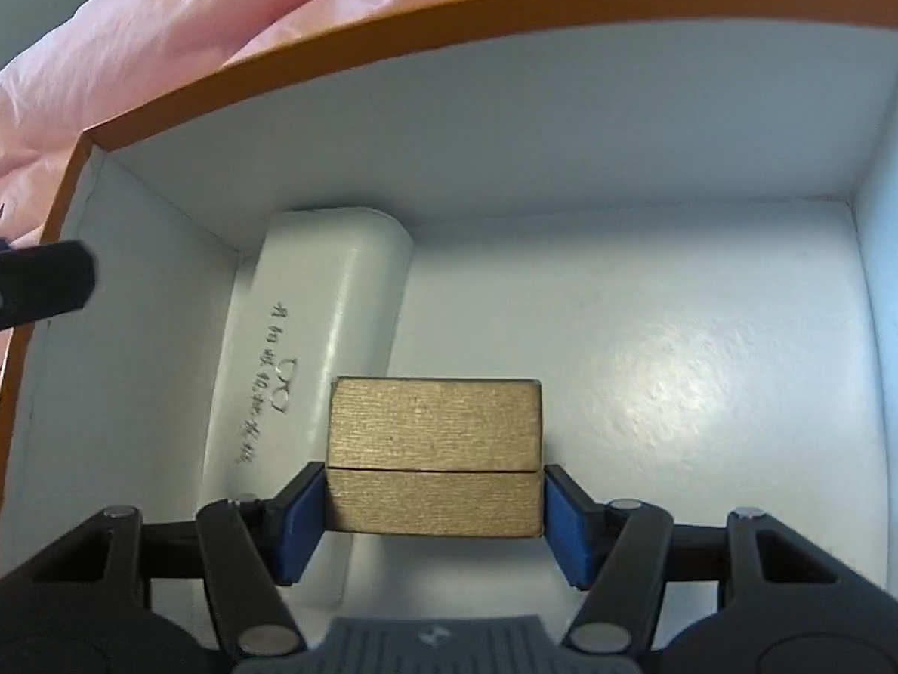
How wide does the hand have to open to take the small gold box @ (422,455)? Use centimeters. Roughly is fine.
5 cm, roughly.
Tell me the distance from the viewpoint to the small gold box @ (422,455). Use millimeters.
The small gold box @ (422,455) sits about 134 mm away.
